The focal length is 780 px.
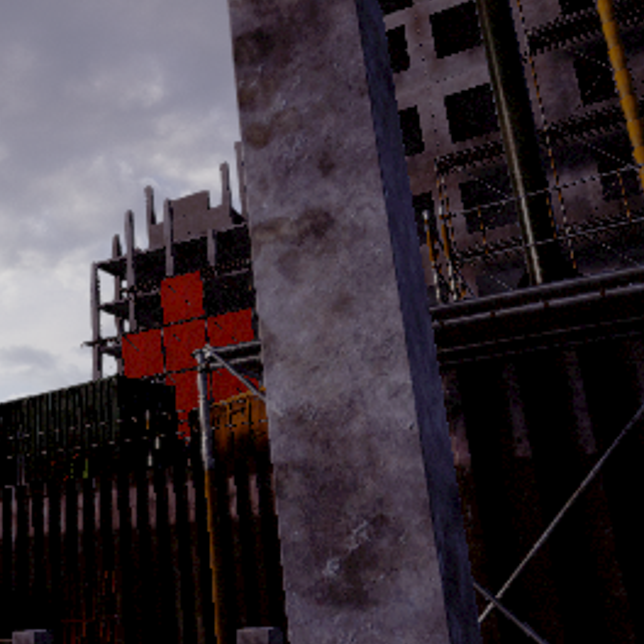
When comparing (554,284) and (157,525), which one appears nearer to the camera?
(554,284)

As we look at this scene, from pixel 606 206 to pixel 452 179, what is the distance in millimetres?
5719

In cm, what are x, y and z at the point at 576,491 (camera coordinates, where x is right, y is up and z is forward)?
(202, -140, 695)

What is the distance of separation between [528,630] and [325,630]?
280cm

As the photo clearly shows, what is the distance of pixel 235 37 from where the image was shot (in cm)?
371

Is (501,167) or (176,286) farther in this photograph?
(176,286)

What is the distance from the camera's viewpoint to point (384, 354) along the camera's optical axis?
10.3 ft

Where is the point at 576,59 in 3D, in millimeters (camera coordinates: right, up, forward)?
(9492, 10189, 32998)

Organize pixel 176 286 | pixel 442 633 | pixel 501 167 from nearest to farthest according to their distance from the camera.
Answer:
pixel 442 633 < pixel 501 167 < pixel 176 286

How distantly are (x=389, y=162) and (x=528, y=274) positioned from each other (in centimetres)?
520

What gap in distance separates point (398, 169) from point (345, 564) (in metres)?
1.78

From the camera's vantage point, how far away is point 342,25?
11.6 ft

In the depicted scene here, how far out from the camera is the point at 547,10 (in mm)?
33812

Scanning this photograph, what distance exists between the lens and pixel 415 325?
3.36m

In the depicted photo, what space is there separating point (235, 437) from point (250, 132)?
15667 millimetres

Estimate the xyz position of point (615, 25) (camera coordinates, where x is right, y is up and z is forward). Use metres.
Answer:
(9.99, 10.48, 30.31)

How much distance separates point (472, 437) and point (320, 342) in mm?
4470

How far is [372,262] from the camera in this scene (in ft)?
10.7

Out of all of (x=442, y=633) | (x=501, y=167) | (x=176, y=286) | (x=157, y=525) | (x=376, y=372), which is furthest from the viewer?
(x=176, y=286)

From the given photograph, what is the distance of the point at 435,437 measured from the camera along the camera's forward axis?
10.8 ft

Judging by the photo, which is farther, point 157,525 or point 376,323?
point 157,525

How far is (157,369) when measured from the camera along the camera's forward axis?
202 feet

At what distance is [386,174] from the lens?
134 inches
